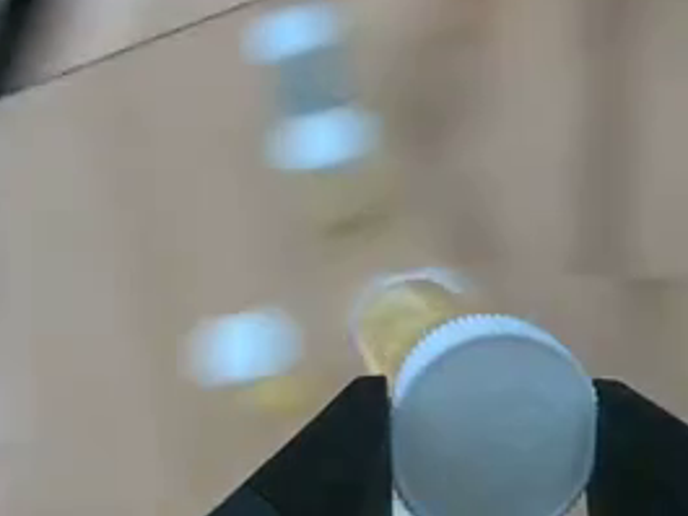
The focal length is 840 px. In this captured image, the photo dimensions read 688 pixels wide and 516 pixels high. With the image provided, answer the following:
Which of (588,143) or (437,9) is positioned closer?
(588,143)

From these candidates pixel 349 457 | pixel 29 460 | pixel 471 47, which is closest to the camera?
pixel 349 457

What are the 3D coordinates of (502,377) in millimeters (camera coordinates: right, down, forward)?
(19, 14, 97)

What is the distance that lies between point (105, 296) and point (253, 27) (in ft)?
0.494

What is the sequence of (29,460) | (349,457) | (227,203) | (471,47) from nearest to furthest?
(349,457), (29,460), (227,203), (471,47)

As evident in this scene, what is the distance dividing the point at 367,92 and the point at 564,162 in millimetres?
104

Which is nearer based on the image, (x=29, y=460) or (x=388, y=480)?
(x=388, y=480)

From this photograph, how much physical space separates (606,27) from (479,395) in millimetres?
392

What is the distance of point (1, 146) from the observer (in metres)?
0.405

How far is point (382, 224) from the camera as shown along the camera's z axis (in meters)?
0.364

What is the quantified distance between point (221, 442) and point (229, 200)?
108 millimetres

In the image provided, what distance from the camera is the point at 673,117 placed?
1.361ft

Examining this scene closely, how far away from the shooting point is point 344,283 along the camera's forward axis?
356 mm

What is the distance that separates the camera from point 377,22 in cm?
46.2

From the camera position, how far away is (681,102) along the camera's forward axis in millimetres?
418

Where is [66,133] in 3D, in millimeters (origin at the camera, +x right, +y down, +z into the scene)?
(-129, -58, 405)

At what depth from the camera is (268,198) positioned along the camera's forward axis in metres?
0.377

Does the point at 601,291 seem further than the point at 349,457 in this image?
Yes

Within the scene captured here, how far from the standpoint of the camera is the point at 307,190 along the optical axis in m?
0.377

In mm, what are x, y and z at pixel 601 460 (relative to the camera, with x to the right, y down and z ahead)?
(29, 23, 93)

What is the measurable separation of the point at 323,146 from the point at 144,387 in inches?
4.90

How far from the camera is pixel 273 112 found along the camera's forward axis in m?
0.395

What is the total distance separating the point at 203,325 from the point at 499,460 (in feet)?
0.890
